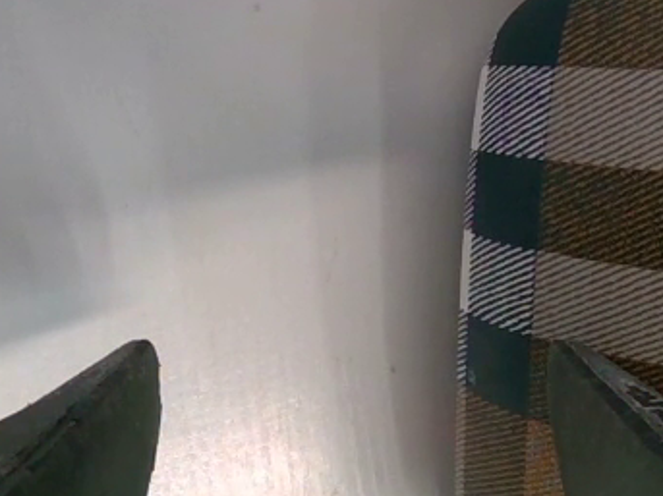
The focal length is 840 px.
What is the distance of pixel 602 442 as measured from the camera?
0.114m

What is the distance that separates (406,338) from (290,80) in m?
0.067

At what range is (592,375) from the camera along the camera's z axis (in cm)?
12.1

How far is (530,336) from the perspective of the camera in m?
0.153

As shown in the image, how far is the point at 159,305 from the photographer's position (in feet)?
0.552

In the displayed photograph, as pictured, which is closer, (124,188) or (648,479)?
(648,479)

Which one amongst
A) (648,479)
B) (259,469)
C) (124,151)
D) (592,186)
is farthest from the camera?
(259,469)

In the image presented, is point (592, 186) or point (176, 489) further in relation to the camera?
point (176, 489)

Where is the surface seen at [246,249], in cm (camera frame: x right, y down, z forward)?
(-1.8, 0.0, 17.4)

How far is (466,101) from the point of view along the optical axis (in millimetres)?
193

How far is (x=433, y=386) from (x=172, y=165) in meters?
0.086

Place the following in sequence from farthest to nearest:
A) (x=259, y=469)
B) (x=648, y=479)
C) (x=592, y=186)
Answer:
(x=259, y=469) → (x=592, y=186) → (x=648, y=479)

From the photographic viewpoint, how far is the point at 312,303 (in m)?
0.184

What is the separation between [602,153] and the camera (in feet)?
0.448

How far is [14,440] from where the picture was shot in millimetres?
98

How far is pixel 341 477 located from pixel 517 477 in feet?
0.160

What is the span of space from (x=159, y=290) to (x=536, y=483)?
8.4 centimetres

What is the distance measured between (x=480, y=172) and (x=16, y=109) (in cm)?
8.4

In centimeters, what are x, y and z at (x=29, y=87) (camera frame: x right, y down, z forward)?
(-5.3, -2.8, 14.9)

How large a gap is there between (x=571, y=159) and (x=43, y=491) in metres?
0.096

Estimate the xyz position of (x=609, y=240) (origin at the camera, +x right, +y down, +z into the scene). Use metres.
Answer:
(0.047, -0.001, 0.139)

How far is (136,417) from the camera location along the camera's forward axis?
13.2 cm
